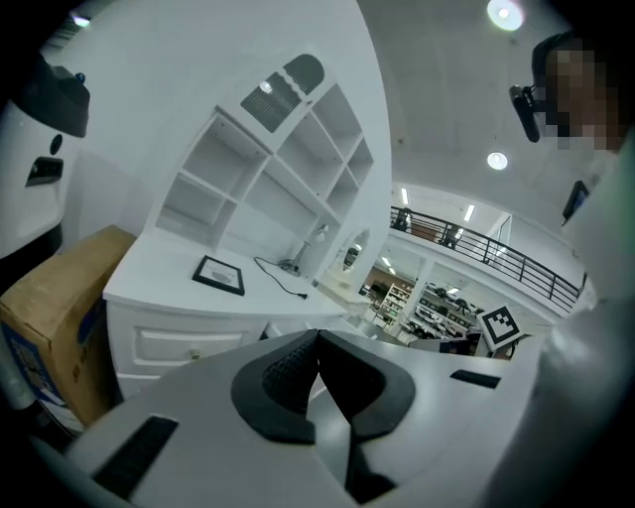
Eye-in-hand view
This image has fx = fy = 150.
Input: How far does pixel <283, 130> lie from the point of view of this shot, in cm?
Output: 52.4 centimeters
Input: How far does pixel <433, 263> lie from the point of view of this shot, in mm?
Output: 3382 millimeters
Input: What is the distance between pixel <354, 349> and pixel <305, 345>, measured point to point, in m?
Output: 0.031 meters
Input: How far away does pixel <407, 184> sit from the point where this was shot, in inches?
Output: 167.5 inches
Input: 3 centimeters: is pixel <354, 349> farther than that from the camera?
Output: yes
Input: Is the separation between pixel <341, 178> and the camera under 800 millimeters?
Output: no
